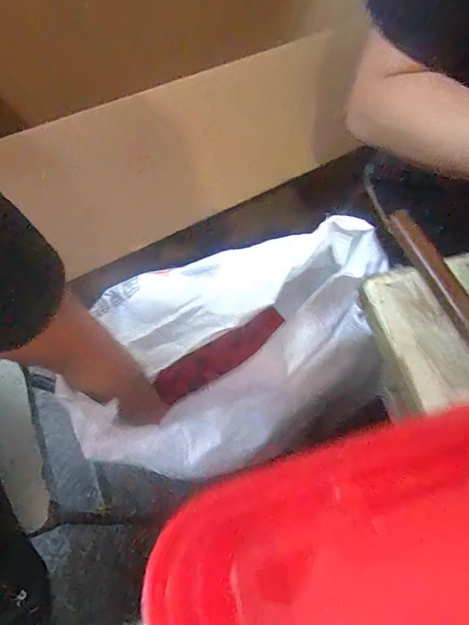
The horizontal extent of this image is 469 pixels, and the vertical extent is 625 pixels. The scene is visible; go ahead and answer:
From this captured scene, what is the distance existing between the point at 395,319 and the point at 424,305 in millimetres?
31

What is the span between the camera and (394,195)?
26.38 inches

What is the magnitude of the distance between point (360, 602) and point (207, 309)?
362mm

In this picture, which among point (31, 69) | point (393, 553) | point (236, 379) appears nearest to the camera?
point (393, 553)

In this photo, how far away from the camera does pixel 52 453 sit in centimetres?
50.7

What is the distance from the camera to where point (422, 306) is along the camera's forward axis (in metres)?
0.353

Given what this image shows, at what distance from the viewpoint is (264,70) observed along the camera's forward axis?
24.33 inches

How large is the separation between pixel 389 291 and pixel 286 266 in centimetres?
12.9

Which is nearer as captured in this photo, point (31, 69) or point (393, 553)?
point (393, 553)

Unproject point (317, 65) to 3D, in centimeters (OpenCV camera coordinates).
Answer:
(12.0, -35.7, 55.4)

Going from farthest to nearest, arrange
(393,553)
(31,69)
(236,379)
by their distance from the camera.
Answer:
(31,69) → (236,379) → (393,553)

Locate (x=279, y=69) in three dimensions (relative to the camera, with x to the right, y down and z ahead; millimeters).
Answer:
(71, -385, 610)

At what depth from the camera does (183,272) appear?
505mm

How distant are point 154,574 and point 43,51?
675 mm

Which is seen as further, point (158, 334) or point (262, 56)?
point (262, 56)

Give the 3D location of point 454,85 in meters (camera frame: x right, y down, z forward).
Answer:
(0.228, -0.234, 0.397)

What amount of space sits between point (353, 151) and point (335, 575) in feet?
2.023

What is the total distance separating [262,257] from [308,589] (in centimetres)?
36.0

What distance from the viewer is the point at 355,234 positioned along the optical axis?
461 millimetres

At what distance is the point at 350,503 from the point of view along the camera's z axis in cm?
18.3

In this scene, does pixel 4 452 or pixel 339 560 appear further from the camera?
pixel 4 452

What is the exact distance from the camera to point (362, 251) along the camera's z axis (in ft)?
1.483

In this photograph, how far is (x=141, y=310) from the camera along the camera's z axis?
533 mm
